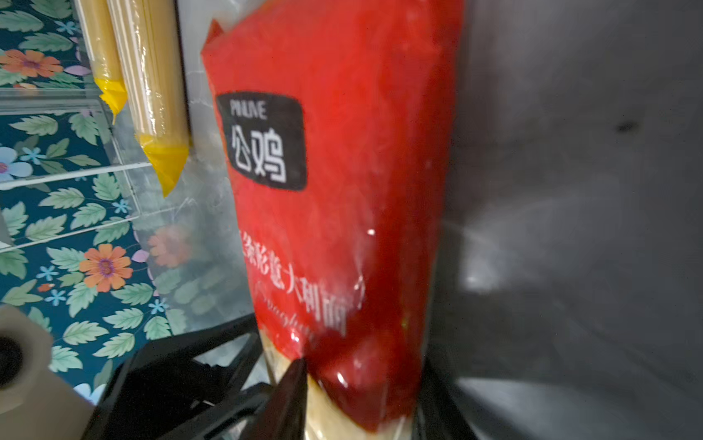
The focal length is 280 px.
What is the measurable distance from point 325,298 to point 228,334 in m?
0.130

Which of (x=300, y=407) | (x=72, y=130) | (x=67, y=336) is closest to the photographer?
(x=300, y=407)

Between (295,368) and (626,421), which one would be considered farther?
(295,368)

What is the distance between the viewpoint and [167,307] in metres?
0.600

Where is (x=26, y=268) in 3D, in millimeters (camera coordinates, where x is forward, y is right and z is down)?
(605, -681, 93)

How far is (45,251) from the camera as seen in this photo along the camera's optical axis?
626 mm

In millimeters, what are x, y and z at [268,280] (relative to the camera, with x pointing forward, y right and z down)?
(94, -27, 19)

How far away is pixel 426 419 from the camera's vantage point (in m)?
0.068

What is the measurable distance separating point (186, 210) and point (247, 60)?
244 millimetres

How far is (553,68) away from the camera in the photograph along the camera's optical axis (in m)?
0.049

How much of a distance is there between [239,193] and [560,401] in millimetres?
99

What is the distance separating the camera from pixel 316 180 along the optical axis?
2.41 inches

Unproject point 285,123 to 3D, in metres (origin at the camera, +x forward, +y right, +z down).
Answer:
(0.061, -0.014, -0.020)

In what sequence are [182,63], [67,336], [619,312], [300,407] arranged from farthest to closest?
[67,336]
[182,63]
[300,407]
[619,312]

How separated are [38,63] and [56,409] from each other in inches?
30.07

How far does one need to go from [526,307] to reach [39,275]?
898 mm

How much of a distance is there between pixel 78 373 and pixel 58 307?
5.50 inches

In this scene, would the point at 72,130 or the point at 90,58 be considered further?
the point at 72,130

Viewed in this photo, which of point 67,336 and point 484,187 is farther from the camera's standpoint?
point 67,336

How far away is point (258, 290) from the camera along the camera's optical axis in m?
0.105

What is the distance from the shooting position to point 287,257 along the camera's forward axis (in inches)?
3.10

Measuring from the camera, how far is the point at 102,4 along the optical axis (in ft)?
0.578

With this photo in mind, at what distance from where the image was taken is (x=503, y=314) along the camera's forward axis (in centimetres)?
6.9
